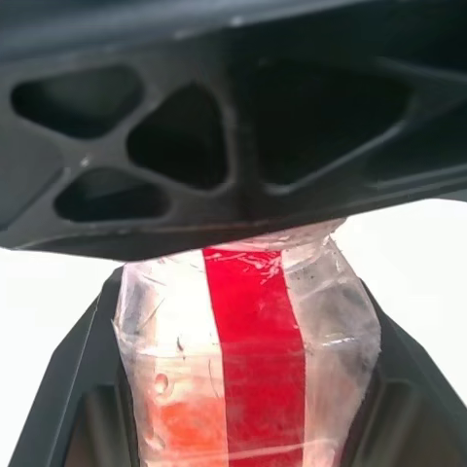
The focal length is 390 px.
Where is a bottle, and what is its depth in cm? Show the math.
Position in the image: (250, 338)
Endpoints: (129, 383), (380, 334)
Apparent size = sqrt((380 - 129)**2 + (383 - 334)**2) = 256 px
Physical size ~ 4.1 cm
Depth = focal length * physical size / apparent size = 390 * 4.1 / 256 = 6.2 cm
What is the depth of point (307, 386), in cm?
6.0
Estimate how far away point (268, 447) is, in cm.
6.3
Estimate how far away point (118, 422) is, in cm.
6.0
